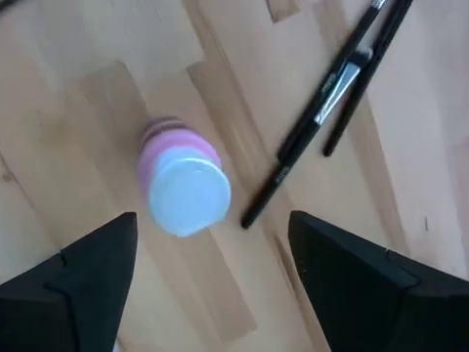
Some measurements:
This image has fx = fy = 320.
the pink bottle located at (x=184, y=188) lateral side: left
Aim at the pink bottle located at (x=184, y=188) image vertical direction: up
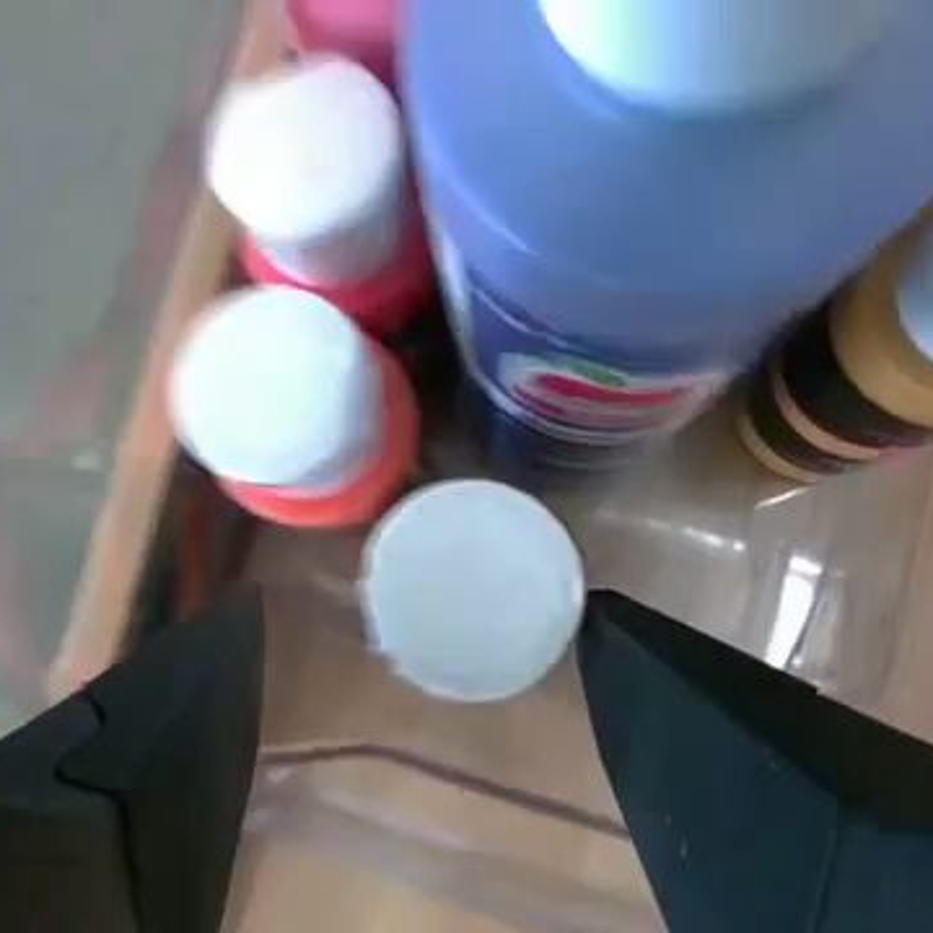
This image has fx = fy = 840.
the big blue bottle located at (x=651, y=208) lateral side: right
Aim at the big blue bottle located at (x=651, y=208) image vertical direction: up
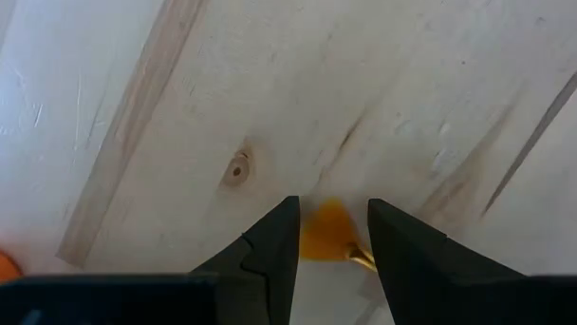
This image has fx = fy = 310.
the gold ferrule located at (x=361, y=259) lateral side: right
Aim at the gold ferrule located at (x=361, y=259) image vertical direction: down
